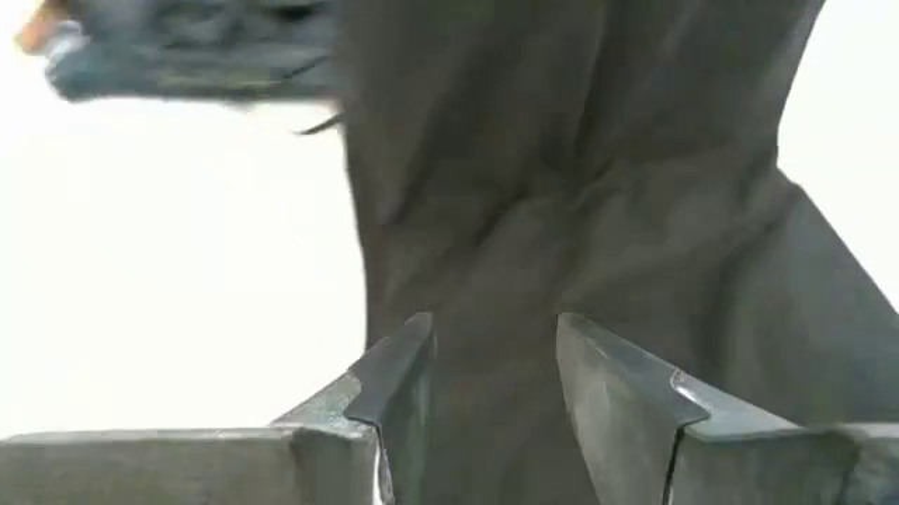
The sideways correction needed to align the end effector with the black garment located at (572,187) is 5.6 cm to the right.
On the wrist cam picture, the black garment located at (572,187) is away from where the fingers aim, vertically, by 0.6 cm up.
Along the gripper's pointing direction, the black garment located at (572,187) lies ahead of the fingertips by 15.6 cm.
